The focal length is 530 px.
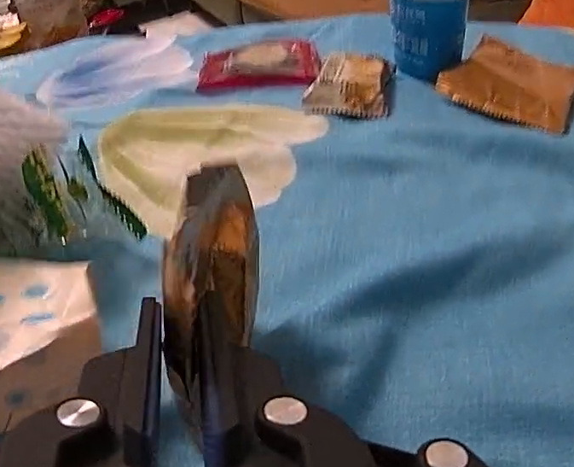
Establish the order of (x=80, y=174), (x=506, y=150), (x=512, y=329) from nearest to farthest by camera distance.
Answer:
(x=512, y=329) < (x=80, y=174) < (x=506, y=150)

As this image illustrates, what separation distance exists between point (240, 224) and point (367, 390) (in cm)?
7.8

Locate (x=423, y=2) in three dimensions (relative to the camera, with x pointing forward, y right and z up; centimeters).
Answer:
(29.7, 9.1, 13.9)

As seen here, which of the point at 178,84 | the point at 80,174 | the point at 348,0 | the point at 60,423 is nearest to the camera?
the point at 60,423

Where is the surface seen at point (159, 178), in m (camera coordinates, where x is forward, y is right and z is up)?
(0.268, -0.067, 0.029)

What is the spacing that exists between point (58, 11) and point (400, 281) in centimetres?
112.7

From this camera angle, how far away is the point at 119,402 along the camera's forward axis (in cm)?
8.3

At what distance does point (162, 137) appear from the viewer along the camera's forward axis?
0.297 meters

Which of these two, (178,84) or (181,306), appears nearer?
(181,306)

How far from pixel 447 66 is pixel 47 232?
262 millimetres

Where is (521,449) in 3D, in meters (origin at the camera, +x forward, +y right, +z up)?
(0.152, 0.081, -0.072)

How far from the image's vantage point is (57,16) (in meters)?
1.037

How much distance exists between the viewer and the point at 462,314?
7.67 inches

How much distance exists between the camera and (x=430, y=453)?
0.244 ft

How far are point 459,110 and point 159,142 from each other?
0.591ft

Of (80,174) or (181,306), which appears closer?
(181,306)

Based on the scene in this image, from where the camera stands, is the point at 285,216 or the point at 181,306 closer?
the point at 181,306

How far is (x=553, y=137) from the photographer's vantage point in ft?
0.880

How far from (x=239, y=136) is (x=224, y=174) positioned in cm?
15.6

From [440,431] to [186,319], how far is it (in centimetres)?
10.0

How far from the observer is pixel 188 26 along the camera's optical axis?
222.5 cm

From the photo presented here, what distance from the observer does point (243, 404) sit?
0.283 ft

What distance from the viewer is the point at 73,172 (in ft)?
0.727
